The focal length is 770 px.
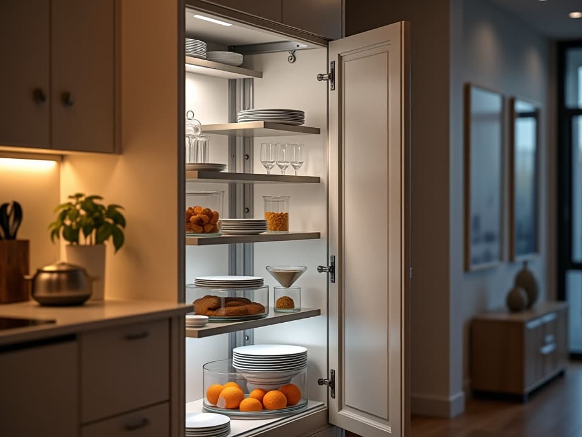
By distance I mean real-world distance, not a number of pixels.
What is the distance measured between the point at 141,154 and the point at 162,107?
0.19 m

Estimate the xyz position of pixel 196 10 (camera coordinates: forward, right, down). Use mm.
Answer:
(2748, -336, -742)

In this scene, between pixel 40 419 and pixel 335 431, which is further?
pixel 335 431

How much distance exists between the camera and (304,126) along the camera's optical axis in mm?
3462

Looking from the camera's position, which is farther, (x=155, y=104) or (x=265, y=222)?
(x=265, y=222)

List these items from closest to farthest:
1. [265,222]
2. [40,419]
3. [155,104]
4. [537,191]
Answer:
[40,419] < [155,104] < [265,222] < [537,191]

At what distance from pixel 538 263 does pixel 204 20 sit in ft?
15.6

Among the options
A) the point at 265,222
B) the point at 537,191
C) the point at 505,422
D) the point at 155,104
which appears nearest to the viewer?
the point at 155,104

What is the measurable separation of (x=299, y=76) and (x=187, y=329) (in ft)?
4.22

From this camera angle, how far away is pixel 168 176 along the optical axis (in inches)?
104

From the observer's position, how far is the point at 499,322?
5347mm

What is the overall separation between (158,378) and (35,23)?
3.91ft

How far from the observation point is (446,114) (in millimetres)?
4918

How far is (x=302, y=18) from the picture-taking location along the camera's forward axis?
3232mm

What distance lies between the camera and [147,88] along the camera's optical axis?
2.69 m

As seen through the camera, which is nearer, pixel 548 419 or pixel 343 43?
pixel 343 43

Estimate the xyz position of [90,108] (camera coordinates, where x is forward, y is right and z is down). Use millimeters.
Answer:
(2635, -684, -376)

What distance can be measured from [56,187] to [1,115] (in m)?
0.59

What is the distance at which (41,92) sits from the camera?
2.45m

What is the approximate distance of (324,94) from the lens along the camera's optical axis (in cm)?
341

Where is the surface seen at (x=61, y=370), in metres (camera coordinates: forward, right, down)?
(2.13, -0.63, 0.42)

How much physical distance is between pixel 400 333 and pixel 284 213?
0.73m

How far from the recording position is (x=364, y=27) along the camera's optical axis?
5.19m
